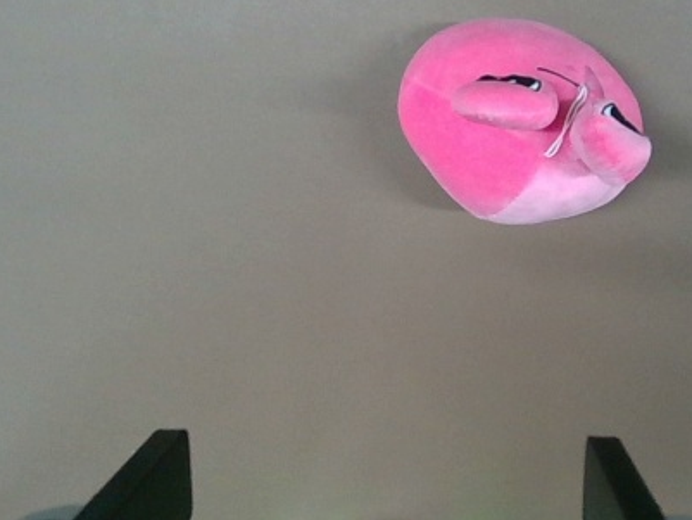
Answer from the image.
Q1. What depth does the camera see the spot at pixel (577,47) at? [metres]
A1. 0.446 m

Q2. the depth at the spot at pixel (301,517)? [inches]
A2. 28.8 in

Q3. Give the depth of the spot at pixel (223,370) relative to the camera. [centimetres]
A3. 68.8 cm

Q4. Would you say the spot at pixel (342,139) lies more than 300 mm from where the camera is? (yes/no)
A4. Yes

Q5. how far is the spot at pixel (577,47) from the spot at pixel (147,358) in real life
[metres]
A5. 0.502 m

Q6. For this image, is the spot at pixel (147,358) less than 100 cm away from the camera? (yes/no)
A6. Yes

